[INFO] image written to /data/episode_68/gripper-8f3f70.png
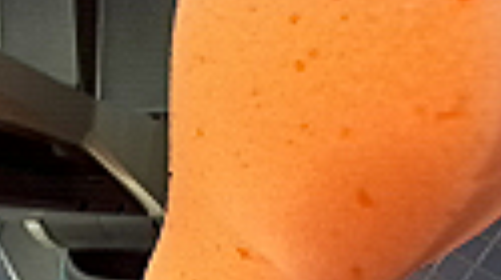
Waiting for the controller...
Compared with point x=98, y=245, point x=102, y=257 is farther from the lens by 77 millimeters.
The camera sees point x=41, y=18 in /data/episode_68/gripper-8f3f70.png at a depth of 460 millimeters.
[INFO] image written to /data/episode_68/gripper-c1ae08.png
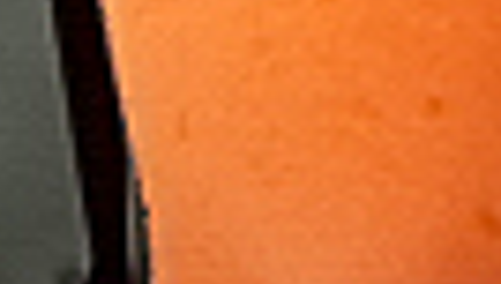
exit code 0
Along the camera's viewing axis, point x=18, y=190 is 451 millimeters out.
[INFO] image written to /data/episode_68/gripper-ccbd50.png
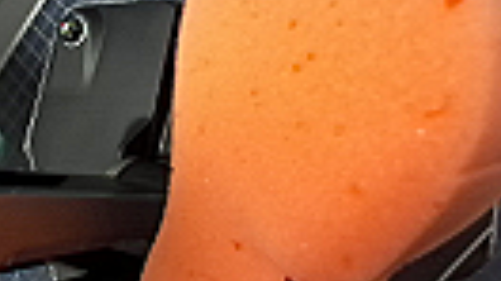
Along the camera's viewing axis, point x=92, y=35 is 534 millimeters out.
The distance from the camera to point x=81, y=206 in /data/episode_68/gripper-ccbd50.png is 176 millimeters.
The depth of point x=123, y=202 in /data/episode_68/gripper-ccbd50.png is 204 millimeters.
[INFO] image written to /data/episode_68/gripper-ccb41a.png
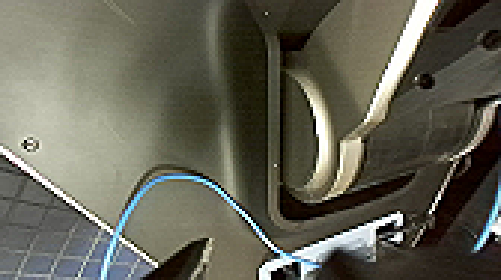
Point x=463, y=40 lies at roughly 122 millimeters from the camera.
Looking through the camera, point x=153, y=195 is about 230 millimeters away.
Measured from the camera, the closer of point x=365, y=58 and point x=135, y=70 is point x=365, y=58.
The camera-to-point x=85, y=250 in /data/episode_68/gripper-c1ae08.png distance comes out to 430 millimeters.
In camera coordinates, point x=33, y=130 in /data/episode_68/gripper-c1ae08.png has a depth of 417 millimeters.
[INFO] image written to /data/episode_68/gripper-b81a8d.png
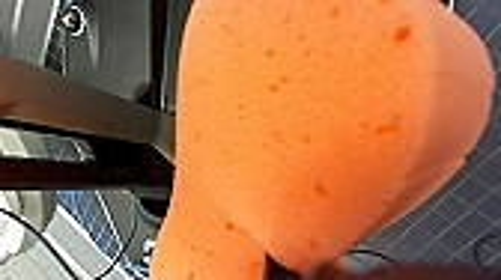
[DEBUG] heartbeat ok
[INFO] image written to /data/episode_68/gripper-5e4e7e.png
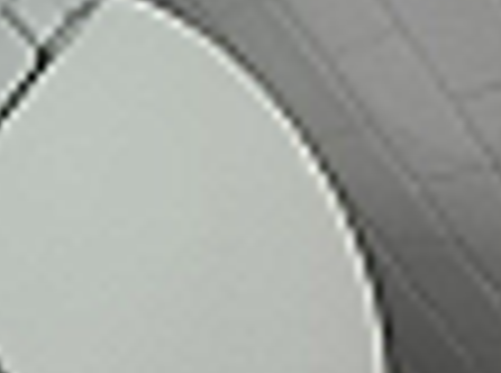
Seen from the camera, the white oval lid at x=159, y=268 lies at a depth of 592 millimeters.
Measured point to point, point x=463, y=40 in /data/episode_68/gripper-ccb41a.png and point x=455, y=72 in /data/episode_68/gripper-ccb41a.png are 15 millimeters apart.
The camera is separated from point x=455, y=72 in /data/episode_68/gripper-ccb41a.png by 129 millimeters.
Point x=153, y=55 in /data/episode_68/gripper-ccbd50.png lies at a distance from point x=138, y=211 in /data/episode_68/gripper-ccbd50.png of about 338 millimeters.
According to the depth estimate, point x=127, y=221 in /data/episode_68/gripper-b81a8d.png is 496 millimeters from the camera.
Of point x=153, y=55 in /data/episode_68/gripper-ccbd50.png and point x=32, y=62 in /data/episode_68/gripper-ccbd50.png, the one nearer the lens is point x=153, y=55 in /data/episode_68/gripper-ccbd50.png.
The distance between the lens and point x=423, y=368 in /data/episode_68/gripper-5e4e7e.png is 993 millimeters.
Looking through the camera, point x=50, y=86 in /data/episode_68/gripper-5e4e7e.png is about 563 millimeters away.
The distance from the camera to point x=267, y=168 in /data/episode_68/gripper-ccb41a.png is 235 millimeters.
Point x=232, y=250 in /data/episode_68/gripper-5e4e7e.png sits 647 millimeters from the camera.
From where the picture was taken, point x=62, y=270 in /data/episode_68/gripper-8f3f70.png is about 445 millimeters away.
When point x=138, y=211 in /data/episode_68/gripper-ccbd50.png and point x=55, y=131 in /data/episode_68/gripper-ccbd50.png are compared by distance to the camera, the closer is point x=138, y=211 in /data/episode_68/gripper-ccbd50.png.
